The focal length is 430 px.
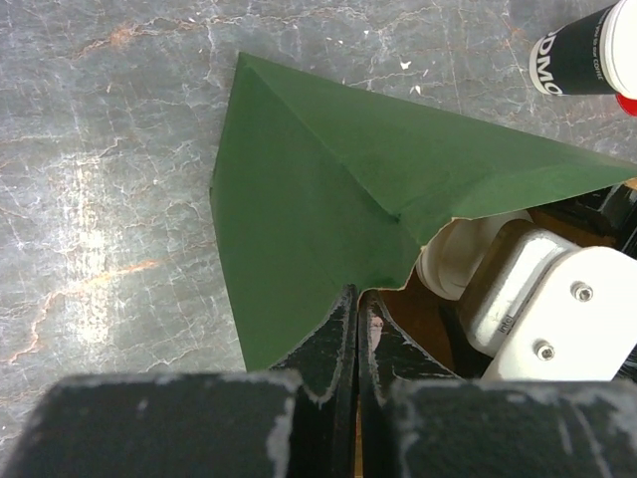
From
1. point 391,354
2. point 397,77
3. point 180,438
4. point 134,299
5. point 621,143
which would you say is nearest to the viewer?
point 180,438

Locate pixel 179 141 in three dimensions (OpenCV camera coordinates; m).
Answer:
(-0.107, -0.075, 0.347)

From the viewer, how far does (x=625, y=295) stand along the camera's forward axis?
0.359 feet

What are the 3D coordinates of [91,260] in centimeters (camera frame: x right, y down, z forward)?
(-17.1, 1.6, 34.4)

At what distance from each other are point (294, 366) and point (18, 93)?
32.6 centimetres

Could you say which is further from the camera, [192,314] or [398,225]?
[192,314]

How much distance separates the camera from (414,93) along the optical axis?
0.40 meters

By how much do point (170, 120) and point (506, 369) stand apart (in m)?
0.31

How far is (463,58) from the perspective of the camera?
16.09 inches

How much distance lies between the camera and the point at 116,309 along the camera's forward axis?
35.5 cm

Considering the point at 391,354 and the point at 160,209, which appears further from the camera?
the point at 160,209

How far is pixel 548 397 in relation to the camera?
0.03m

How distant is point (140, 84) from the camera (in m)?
0.33

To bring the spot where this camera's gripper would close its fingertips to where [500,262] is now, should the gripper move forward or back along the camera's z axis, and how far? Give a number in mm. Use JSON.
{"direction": "back", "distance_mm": 24}

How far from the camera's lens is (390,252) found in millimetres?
119

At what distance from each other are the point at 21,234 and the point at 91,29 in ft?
0.50

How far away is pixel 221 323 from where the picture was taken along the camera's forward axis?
383 mm

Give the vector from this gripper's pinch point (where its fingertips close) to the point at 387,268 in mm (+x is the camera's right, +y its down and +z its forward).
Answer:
(6, -11, -28)

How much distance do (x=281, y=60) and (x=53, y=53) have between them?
0.519 feet

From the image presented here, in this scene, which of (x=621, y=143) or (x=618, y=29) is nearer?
(x=618, y=29)

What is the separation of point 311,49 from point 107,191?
0.20m

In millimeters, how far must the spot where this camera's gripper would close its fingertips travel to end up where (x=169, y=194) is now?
247

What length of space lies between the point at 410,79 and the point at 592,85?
0.17 m

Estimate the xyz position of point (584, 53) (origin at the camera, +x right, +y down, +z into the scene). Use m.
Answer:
(0.237, -0.166, 0.359)

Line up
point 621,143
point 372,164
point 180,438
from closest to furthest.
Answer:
point 180,438 → point 372,164 → point 621,143

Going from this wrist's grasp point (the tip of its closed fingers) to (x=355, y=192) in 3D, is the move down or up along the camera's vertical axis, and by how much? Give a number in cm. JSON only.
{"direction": "up", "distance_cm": 3.4}

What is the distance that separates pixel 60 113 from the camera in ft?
1.05
